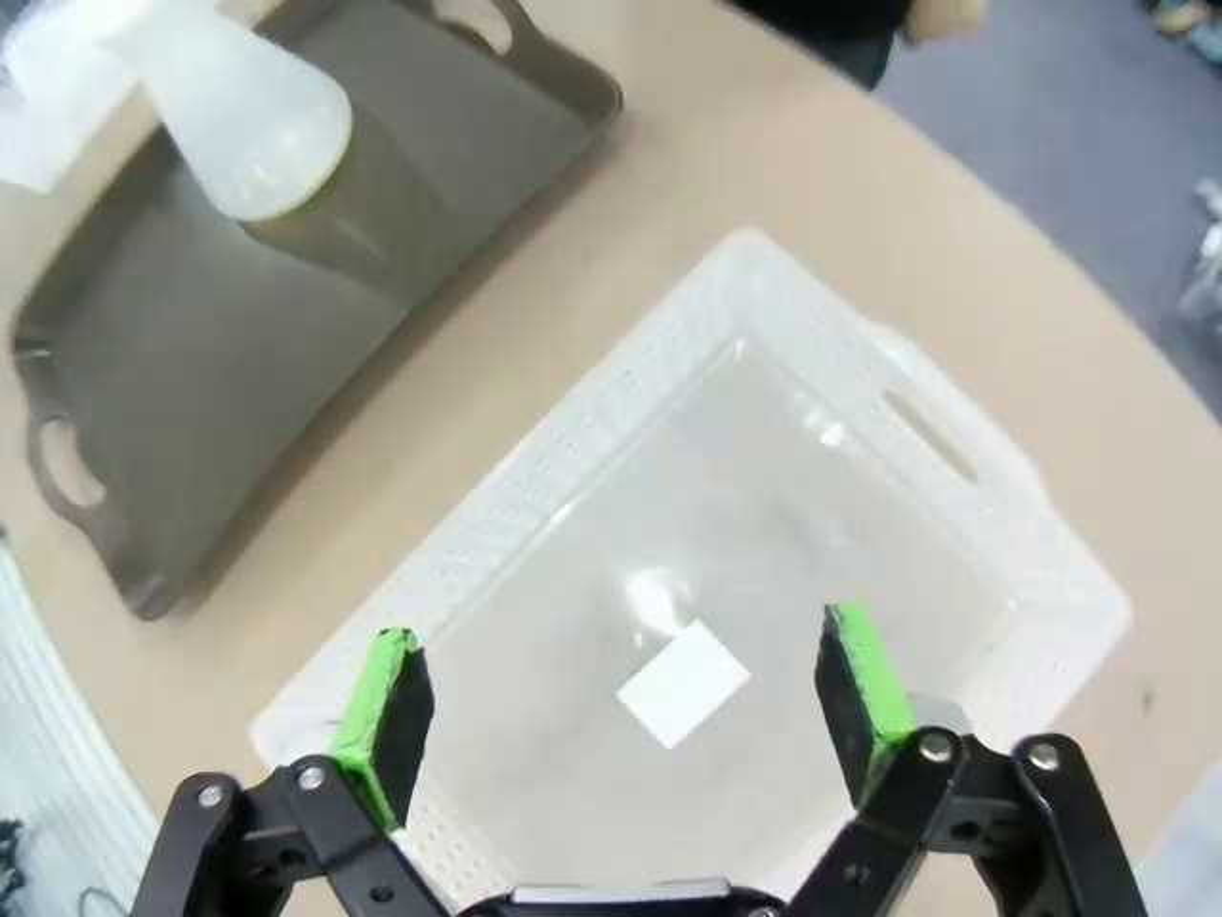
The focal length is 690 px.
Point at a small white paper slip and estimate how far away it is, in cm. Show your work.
Location: (694, 677)
Opposite edges: (642, 722), (724, 647)
Size in the image = √((724 - 642)² + (722 - 647)²) = 111 px
Real size ≈ 5.1 cm
Distance = focal length · real size / size in the image = 690 · 5.1 / 111 = 31.7 cm
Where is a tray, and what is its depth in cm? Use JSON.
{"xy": [766, 459], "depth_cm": 30.7}
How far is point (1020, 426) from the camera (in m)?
0.293
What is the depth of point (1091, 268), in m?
1.158
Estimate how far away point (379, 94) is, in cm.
36.3
